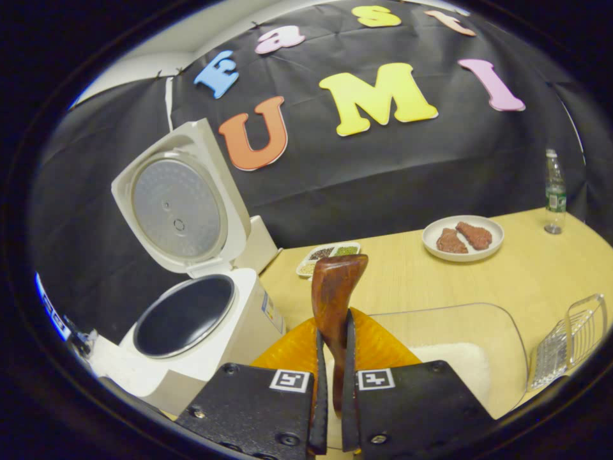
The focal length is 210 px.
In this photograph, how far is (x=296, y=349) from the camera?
0.09m

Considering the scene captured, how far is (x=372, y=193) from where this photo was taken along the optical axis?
0.66m

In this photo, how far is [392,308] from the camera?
306mm

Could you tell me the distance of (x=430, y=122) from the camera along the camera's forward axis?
19.12 inches

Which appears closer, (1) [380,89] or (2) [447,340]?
(2) [447,340]

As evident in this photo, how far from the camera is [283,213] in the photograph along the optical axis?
2.611ft

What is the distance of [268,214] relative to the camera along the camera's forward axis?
81.7 centimetres

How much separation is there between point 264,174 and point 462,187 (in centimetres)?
73.6

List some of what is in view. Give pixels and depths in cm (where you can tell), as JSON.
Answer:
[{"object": "table", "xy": [529, 275]}, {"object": "plastic bottle", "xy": [555, 191]}, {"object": "wire holder", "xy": [568, 342]}, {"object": "wooden spoon", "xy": [336, 291], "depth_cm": 10.8}, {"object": "open cooker", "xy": [190, 319]}]

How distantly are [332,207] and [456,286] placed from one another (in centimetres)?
51.9

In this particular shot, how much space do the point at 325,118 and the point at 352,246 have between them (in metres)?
0.52

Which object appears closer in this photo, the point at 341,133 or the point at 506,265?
the point at 506,265

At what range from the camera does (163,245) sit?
1.025ft

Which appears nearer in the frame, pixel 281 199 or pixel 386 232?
pixel 386 232

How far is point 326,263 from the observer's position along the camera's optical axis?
0.11 metres

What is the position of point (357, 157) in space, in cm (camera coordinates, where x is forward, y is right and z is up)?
(63.2, 16.7, 28.0)

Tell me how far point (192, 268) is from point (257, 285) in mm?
168

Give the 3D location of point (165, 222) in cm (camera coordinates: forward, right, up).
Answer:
(28.7, -24.3, 1.6)
